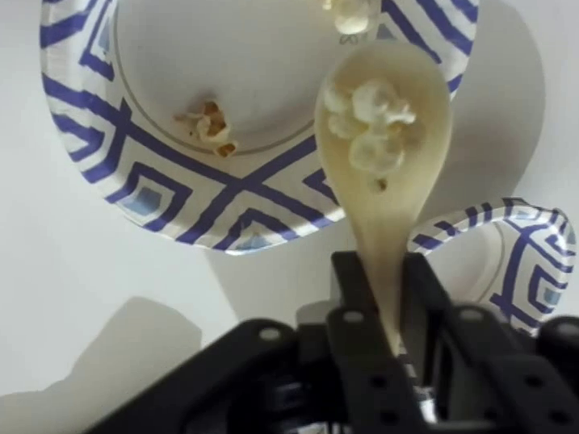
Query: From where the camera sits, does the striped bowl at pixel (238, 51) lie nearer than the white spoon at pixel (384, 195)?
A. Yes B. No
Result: B.
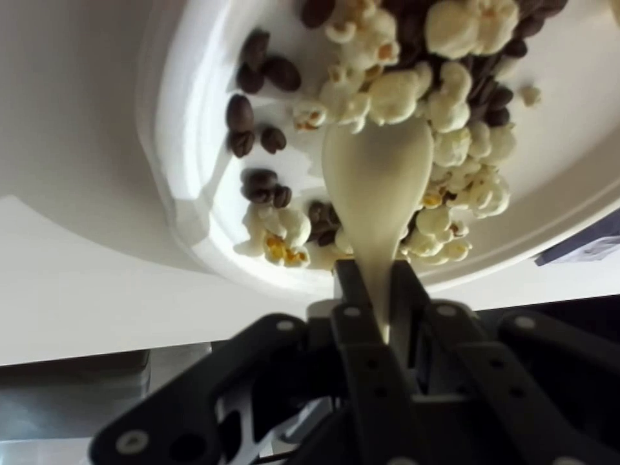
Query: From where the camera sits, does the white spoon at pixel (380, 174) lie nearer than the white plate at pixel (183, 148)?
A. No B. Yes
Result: A.
